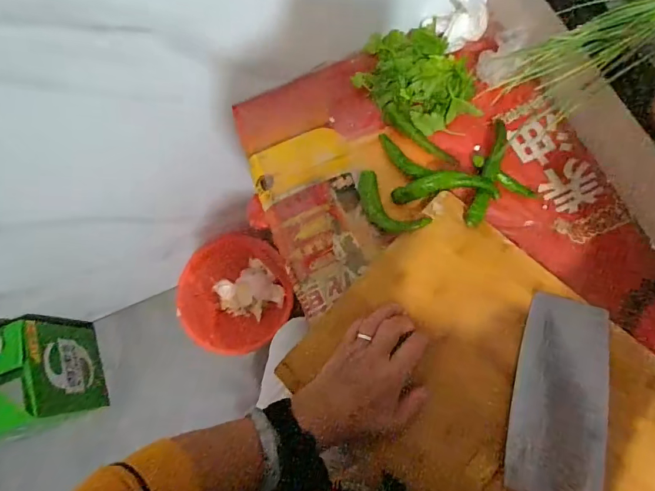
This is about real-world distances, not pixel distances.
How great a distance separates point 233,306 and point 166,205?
42.1 cm

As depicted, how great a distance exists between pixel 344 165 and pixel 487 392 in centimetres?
32.6

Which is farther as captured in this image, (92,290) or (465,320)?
(92,290)

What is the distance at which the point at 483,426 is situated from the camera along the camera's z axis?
0.42m

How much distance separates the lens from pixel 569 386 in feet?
1.40

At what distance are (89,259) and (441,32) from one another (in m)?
0.95

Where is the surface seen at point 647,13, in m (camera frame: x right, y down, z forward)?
(0.311, -0.226, 0.396)

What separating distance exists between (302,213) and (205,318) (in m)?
0.54

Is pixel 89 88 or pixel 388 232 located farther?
pixel 89 88

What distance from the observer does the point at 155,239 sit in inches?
47.07

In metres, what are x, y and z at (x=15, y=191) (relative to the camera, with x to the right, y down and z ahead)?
(-0.588, -0.101, 0.769)

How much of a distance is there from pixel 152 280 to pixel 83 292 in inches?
8.24

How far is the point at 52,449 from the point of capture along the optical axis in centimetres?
100.4

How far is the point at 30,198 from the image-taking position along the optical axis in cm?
81.4

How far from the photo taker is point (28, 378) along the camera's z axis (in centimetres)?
83.2

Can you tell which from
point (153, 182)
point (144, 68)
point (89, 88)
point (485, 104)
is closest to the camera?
point (485, 104)

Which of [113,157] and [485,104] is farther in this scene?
[113,157]

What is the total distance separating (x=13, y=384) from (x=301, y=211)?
74.3 cm

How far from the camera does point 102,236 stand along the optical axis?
1046 mm

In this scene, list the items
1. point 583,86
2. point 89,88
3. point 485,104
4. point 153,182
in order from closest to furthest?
point 583,86
point 485,104
point 89,88
point 153,182

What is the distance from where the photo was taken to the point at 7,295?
33.85 inches

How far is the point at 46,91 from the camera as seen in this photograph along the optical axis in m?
0.76

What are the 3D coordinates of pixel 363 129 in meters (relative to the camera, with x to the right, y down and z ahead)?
(0.049, -0.160, 0.561)
